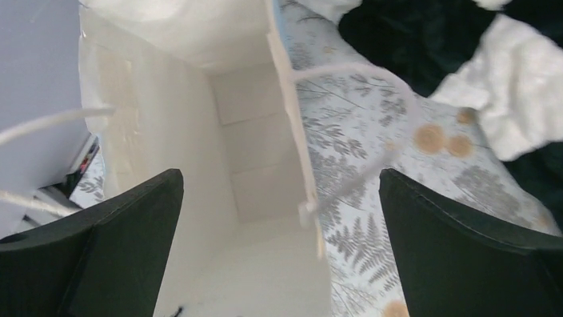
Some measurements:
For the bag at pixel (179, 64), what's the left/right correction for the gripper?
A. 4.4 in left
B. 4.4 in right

A. 4.4 in left

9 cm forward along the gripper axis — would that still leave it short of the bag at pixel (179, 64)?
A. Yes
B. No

A. Yes

